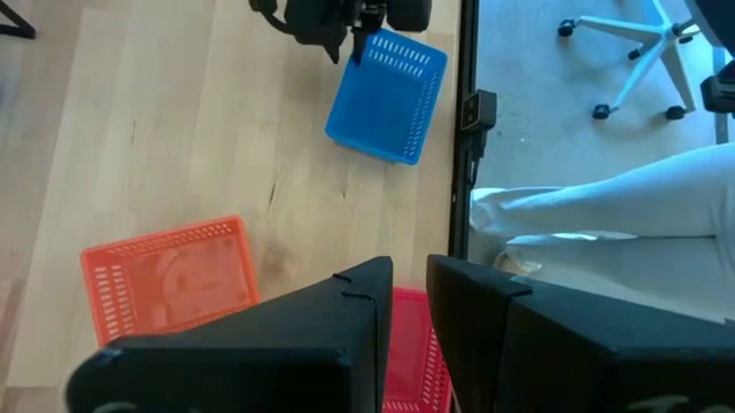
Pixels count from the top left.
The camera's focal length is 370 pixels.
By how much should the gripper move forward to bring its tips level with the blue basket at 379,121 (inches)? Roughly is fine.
16in forward.
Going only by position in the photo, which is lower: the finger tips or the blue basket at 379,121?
The finger tips are lower in the photo.
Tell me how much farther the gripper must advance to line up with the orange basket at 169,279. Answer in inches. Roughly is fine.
11in.
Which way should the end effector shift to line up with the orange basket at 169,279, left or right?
My answer: left.
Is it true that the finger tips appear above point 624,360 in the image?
Yes.
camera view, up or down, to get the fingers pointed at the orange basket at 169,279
It has to go down to point at the orange basket at 169,279.
